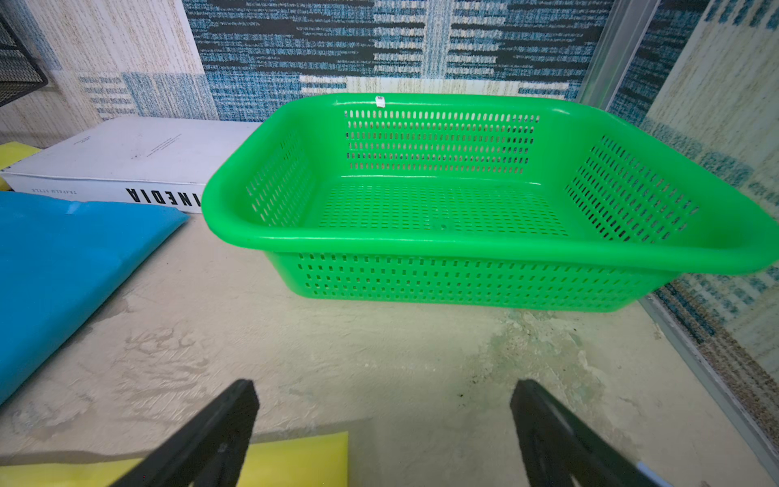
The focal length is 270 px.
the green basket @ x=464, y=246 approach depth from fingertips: 3.0 inches
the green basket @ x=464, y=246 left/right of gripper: right
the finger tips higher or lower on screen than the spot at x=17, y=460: higher
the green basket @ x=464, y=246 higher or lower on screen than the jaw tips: higher
